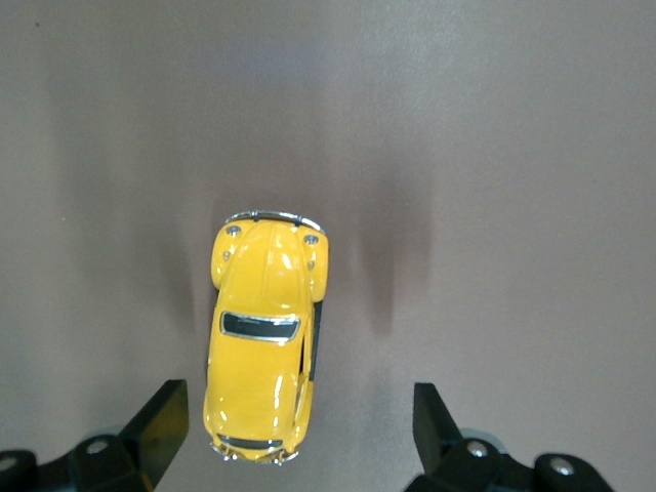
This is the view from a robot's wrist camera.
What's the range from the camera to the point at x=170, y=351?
17.8 centimeters
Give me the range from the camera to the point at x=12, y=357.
17.7 centimeters
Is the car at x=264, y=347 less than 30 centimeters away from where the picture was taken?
yes
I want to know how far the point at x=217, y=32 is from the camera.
15.7 centimeters
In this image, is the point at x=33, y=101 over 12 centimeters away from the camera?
yes
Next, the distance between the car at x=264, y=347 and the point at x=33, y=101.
13.7 centimeters
